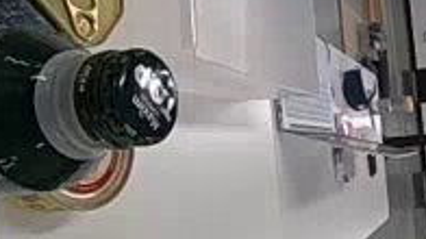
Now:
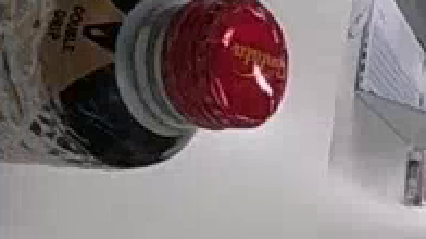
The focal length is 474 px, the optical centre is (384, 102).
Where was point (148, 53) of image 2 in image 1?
moved
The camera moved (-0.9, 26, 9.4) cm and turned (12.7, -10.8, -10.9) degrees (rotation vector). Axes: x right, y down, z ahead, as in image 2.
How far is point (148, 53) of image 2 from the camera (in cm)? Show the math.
Same point in image 1: it moved, so can't triangulate
Depth by eye ~ 12.6 cm
